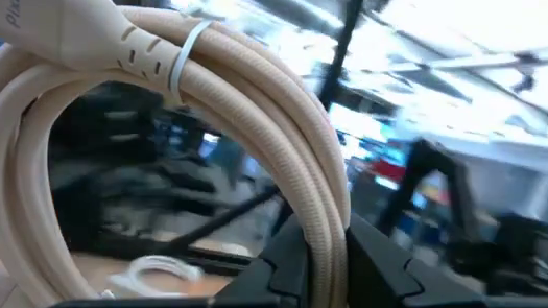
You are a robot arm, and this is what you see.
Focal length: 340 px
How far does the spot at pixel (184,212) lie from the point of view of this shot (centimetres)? 108.9 centimetres.
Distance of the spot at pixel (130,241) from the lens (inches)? 27.7 inches.
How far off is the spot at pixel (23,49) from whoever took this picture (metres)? 0.089 metres.
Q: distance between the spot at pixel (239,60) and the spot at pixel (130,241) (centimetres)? 71.4 centimetres.
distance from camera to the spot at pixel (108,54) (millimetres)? 86 millimetres.
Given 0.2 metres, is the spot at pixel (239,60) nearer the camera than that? Yep.
